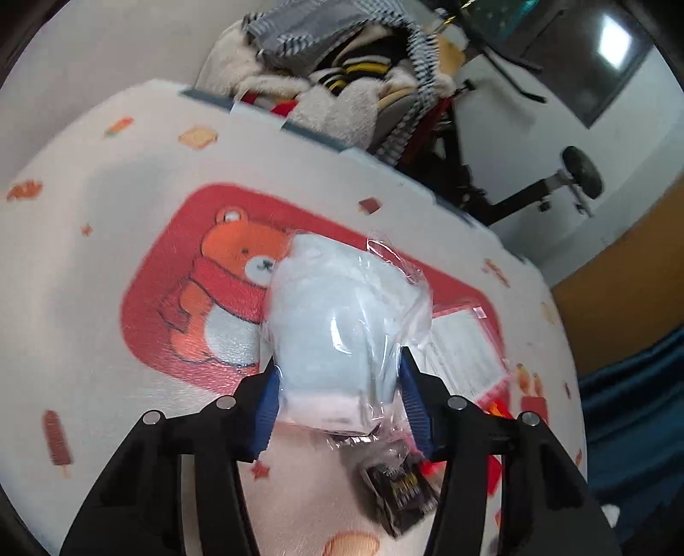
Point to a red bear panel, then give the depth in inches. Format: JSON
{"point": [205, 295], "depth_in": 6}
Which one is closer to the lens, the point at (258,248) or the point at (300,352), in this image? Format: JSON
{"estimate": "point at (300,352)"}
